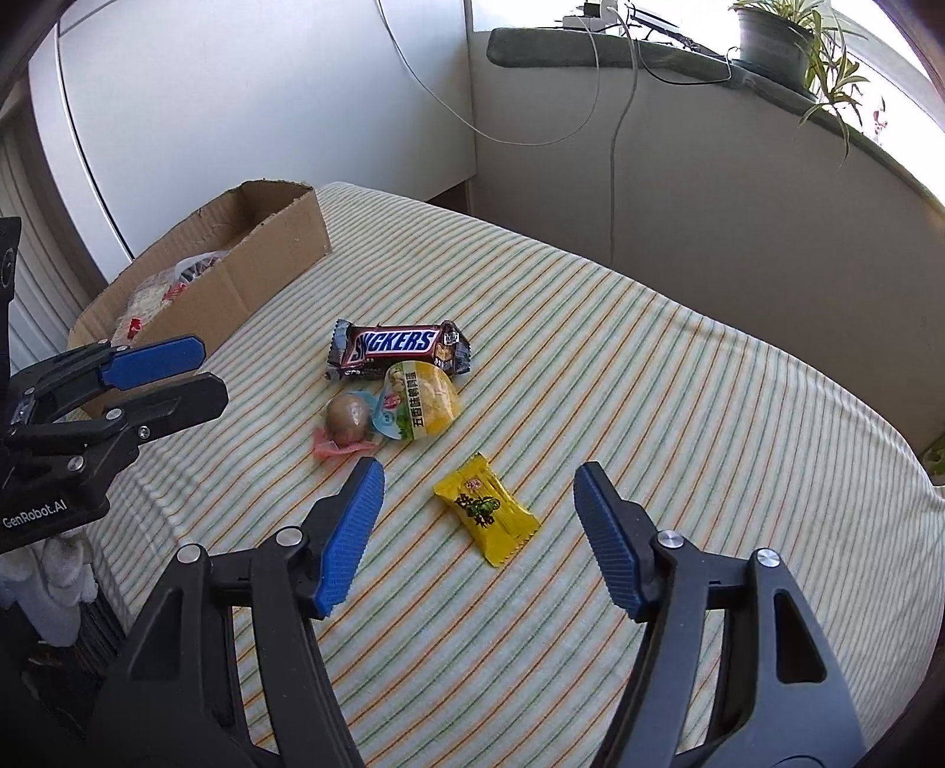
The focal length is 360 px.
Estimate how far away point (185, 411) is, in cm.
10.3
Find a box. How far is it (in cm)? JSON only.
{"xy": [273, 230], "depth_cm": 22.8}
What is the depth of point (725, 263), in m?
0.449
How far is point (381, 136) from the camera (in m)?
0.460
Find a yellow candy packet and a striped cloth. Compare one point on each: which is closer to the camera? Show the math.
Yellow candy packet: at (494, 518), depth ≈ 14.6 cm
Striped cloth: at (454, 660), depth ≈ 11.3 cm
Depths: 11.3 < 14.6
Closer to the camera: striped cloth
